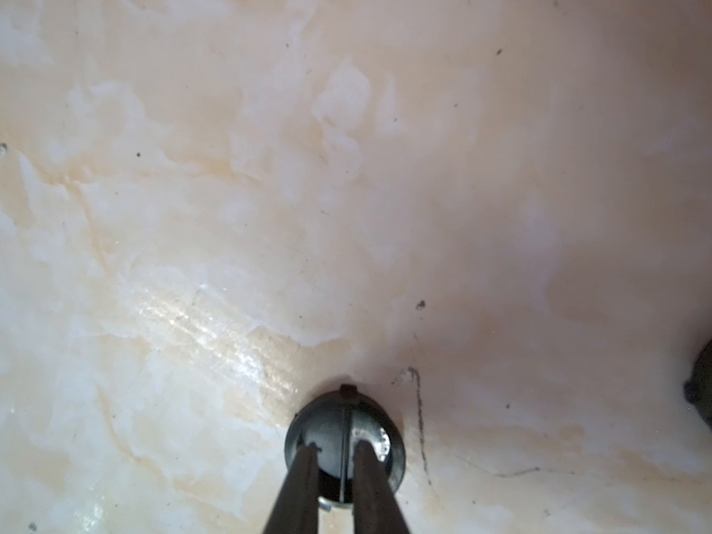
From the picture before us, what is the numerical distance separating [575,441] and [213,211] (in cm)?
12.3

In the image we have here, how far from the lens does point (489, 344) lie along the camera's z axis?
11.5 cm

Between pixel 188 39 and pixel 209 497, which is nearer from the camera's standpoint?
pixel 188 39

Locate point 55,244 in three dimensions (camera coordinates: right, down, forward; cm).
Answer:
(-9.7, -0.7, 11.9)

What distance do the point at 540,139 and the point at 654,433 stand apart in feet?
0.28

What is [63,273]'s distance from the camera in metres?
0.12

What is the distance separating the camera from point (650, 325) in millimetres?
112

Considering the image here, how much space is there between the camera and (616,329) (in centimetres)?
11.2

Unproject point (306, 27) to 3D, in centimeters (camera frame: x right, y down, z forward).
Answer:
(-1.4, -6.2, 10.4)

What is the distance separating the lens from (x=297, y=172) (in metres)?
0.11

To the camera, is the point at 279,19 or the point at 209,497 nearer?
the point at 279,19

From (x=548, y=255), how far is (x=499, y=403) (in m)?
0.04

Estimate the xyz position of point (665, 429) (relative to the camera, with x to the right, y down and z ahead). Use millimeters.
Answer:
(86, 42, 116)

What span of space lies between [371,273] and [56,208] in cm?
10.2

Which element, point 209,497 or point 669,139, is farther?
point 209,497

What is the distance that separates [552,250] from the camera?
0.361 feet

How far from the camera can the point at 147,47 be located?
0.353 feet

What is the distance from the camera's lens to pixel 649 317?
0.365 ft

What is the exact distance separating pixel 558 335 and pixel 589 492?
0.148 feet

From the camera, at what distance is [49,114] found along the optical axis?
11.2cm

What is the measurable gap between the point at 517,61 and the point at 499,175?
0.03m
